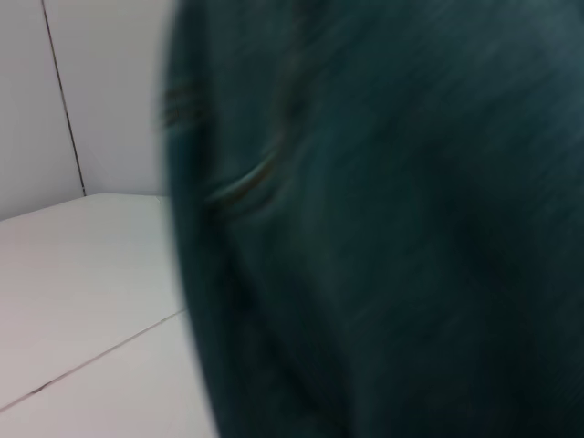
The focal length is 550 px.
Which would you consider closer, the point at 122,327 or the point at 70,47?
the point at 122,327

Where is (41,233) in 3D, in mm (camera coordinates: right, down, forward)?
(-375, 17, 862)

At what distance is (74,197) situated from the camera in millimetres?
1121

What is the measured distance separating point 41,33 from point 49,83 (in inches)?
3.56

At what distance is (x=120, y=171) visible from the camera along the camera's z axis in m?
1.080

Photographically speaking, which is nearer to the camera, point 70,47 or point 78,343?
point 78,343

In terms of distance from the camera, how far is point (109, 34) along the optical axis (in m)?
0.977

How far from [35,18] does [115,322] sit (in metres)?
0.767

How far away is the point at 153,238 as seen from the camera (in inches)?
29.42

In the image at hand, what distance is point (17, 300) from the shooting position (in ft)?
1.903

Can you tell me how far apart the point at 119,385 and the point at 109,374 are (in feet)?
0.065

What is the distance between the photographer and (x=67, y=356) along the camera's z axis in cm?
44.2

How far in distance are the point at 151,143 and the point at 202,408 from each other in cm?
73.9

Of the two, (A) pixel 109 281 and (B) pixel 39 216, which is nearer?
(A) pixel 109 281

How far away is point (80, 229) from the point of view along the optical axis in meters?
0.855

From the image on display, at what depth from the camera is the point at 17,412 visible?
0.370 meters

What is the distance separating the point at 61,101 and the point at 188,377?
2.810ft

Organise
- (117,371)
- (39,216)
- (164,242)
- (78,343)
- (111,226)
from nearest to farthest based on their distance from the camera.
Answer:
(117,371)
(78,343)
(164,242)
(111,226)
(39,216)

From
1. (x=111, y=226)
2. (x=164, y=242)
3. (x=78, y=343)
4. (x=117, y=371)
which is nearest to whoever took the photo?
(x=117, y=371)

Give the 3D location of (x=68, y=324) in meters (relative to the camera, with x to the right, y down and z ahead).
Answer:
(-0.195, 0.092, 0.503)

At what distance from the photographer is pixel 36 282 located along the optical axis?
2.076ft

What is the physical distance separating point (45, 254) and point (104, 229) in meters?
0.110

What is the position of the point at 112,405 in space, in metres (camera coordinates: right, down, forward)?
(-0.112, 0.119, 0.364)
